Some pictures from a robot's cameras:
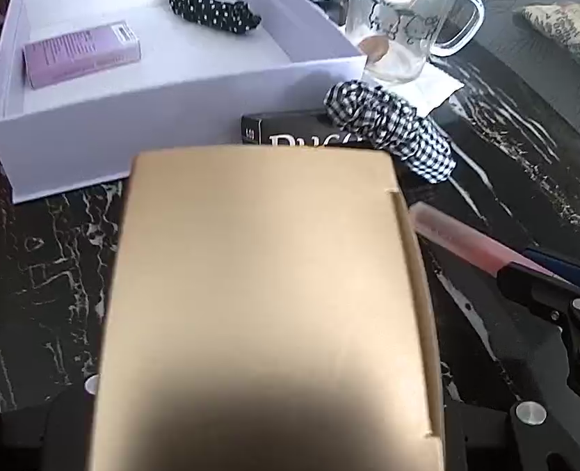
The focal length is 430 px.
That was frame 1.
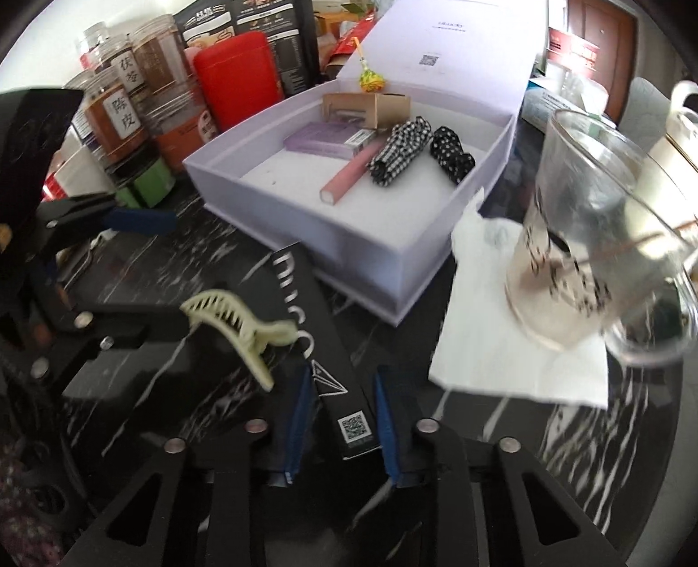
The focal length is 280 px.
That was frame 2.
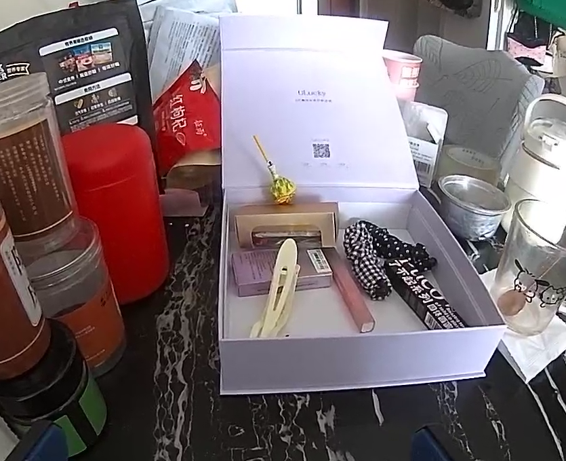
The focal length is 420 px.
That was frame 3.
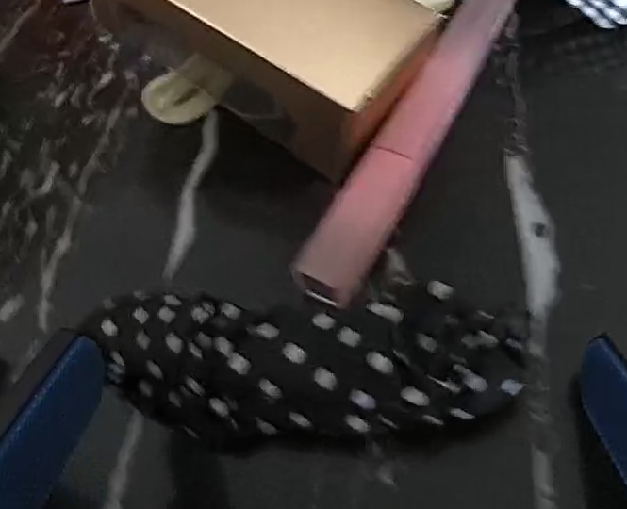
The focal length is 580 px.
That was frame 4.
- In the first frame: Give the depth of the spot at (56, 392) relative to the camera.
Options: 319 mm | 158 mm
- 158 mm
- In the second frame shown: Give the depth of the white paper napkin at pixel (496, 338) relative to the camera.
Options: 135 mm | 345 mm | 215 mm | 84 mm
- 135 mm
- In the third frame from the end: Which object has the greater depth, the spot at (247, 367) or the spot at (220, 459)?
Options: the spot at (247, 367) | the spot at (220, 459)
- the spot at (247, 367)
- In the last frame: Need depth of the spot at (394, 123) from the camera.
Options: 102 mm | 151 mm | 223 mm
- 151 mm
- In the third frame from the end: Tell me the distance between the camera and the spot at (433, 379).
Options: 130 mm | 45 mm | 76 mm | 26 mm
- 130 mm
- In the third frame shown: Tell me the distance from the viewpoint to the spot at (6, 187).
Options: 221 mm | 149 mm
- 221 mm
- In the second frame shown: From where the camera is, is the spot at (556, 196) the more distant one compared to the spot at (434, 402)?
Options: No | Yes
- No
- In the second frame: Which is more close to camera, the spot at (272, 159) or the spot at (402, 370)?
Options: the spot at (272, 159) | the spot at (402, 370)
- the spot at (402, 370)
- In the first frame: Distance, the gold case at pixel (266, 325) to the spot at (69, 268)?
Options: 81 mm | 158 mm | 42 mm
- 158 mm
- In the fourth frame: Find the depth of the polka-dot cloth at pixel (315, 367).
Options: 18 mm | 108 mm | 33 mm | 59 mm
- 108 mm
